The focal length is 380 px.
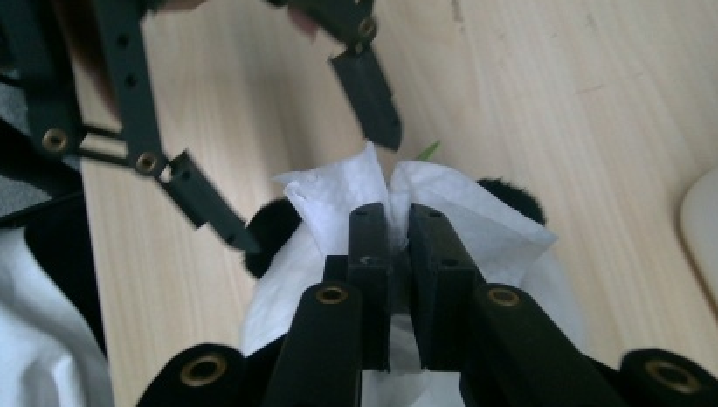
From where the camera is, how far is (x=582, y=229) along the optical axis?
222 mm

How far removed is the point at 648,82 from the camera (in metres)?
0.237

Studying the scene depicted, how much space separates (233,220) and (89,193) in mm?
167

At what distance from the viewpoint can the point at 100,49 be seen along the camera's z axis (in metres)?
0.109

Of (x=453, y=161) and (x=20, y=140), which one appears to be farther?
(x=20, y=140)

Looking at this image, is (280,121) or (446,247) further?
(280,121)

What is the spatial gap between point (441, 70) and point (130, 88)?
18.9 centimetres

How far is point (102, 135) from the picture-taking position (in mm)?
109

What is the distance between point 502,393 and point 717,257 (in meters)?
0.213

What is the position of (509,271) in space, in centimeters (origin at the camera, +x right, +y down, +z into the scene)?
(4.3, 2.0, 10.9)

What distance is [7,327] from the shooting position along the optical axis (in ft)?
0.861

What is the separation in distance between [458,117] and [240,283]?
0.167 m

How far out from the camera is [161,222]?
0.233 m

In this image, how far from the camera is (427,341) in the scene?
7.6 centimetres

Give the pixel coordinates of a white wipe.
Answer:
(458,210)

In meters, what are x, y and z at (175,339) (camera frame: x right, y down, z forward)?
(-0.107, 0.080, 0.220)

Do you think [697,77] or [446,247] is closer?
[446,247]

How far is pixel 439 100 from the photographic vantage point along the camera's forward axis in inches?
9.46
